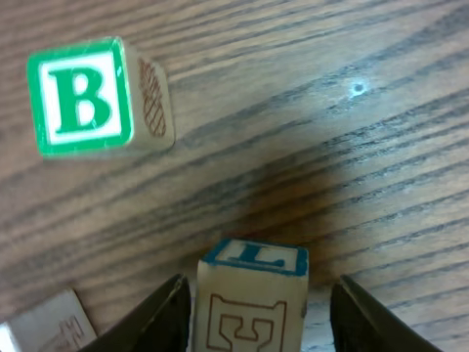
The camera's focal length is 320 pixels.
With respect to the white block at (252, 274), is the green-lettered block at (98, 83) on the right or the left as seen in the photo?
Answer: left
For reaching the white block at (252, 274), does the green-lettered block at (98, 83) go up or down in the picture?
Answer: down
